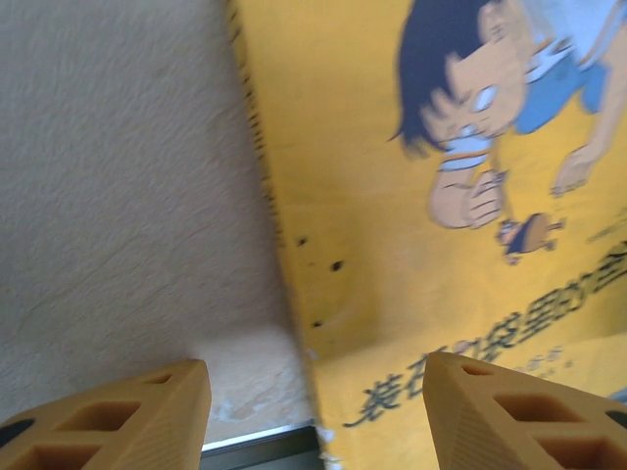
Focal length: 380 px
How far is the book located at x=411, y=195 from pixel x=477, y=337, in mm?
60 mm
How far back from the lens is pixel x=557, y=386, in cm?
7.1 cm
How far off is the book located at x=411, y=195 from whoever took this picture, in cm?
9.1 cm
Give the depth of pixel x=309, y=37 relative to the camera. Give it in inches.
2.7 in
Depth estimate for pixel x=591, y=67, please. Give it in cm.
9.7 cm
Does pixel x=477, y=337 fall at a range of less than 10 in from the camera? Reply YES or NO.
YES
